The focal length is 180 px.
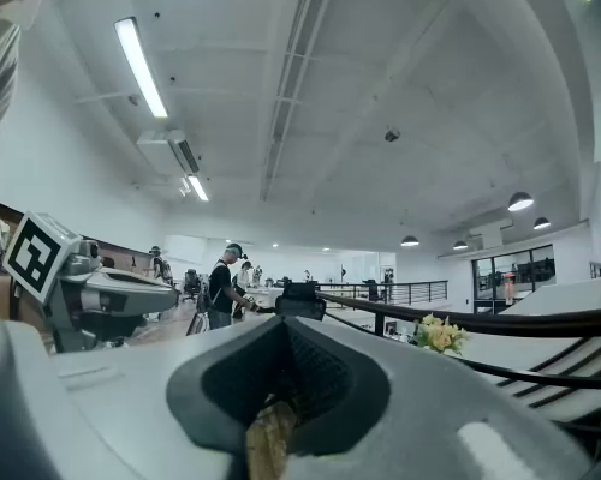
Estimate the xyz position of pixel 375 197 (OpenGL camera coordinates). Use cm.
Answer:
(197.6, 109.6, -452.4)

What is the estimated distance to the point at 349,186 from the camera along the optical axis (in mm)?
4236

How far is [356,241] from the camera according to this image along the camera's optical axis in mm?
5141

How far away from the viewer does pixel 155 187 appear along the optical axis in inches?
132.25

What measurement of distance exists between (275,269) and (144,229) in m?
3.64

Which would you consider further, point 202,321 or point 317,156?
point 317,156

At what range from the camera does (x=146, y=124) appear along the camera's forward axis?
1824mm

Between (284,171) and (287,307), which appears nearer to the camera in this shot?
(287,307)

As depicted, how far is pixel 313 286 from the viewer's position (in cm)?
174.8

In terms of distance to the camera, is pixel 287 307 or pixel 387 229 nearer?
pixel 287 307

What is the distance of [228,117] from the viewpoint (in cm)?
223.6

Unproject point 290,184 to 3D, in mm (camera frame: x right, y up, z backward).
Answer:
(-241, 1373, -4309)

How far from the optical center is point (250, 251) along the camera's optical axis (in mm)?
4887

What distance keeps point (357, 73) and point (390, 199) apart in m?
3.41

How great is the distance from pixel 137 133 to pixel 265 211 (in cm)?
345.6

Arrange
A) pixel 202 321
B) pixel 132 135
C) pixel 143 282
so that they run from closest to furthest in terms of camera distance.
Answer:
1. pixel 143 282
2. pixel 202 321
3. pixel 132 135

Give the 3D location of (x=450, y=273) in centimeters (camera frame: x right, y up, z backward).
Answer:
(533.3, -122.6, -552.0)

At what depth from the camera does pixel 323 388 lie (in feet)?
0.23

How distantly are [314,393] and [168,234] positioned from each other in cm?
567.4

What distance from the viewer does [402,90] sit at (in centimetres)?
182.6

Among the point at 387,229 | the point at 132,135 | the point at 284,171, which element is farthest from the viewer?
the point at 387,229

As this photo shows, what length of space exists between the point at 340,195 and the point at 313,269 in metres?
2.22

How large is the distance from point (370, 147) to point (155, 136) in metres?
3.47
